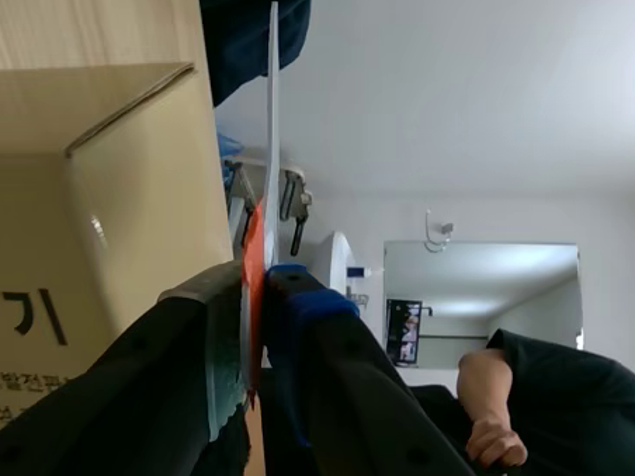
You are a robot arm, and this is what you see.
Prompt: which one closer to camera, point (537, 233) or point (242, 134)?
Response: point (242, 134)

Prompt: which one closer to camera, point (535, 266) or point (354, 79)?
Response: point (354, 79)

Prompt: which one closer to camera, point (68, 433) or point (537, 277)?
Response: point (68, 433)

Prompt: How far off is point (360, 289) from whoever took this picture? Use metres. Number only.
Response: 2.64

